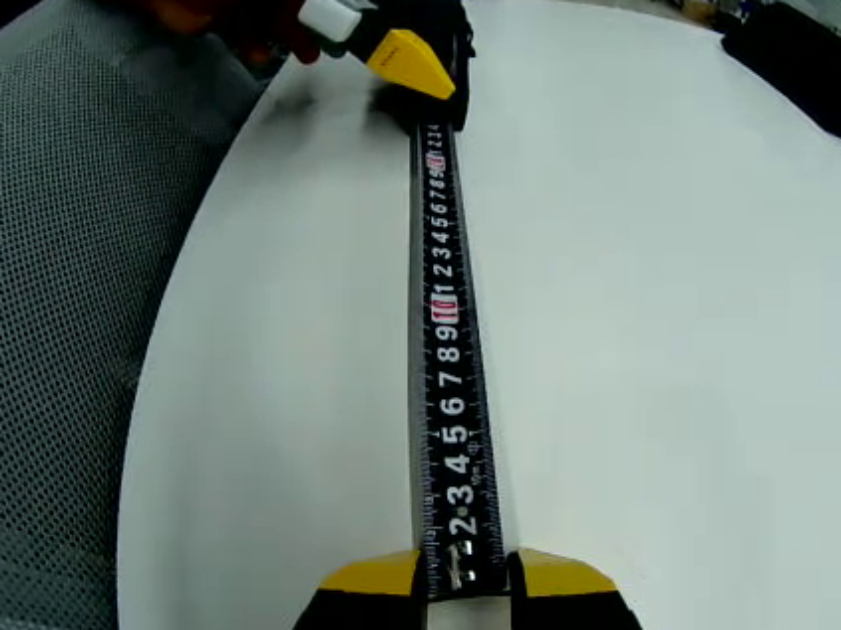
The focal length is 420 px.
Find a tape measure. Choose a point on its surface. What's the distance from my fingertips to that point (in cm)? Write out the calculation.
Where the fingertips would meet: pixel (466, 548), depth ≈ 12.5 cm
Tape measure: pixel (464, 551), depth ≈ 11.4 cm
Forward = object depth − fingertip depth = 11.4 − 12.5 = -1.1 cm
Right of the fingertips ≈ -0.1 cm
Down from the fingertips ≈ -0.5 cm
Total distance = √(forward² + right² + down²) = √((-1.1)² + (-0.1)² + (-0.5)²) = 1.2 cm
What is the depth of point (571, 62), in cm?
30.8
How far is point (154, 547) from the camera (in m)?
0.125
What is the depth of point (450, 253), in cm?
17.6
